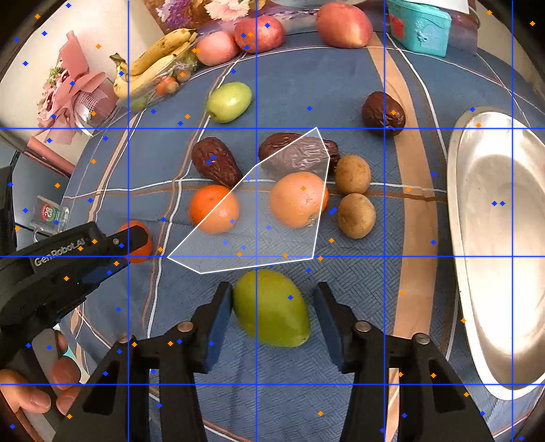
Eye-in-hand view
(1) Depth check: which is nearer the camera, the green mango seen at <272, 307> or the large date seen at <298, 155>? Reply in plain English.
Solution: It's the green mango.
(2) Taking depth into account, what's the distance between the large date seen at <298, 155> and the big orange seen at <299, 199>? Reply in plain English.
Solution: My estimate is 1.4in.
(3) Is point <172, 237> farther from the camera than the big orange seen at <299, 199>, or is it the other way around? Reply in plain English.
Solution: Point <172, 237>.
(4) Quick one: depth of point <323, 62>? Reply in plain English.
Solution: Point <323, 62> sits about 6.8in away.
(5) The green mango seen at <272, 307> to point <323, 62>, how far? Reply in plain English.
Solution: I'd say 9.9in.
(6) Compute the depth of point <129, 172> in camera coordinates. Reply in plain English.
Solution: About 9.5in from the camera.
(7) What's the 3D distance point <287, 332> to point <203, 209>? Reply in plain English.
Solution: Straight line: 3.7in.
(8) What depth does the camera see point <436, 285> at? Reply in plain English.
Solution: Roughly 3.9in from the viewpoint.
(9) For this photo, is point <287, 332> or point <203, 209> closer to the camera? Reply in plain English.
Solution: Point <287, 332>.
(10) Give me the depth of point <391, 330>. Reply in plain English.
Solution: Close to 4.0in.
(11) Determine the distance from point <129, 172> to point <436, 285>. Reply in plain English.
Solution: 14.2in
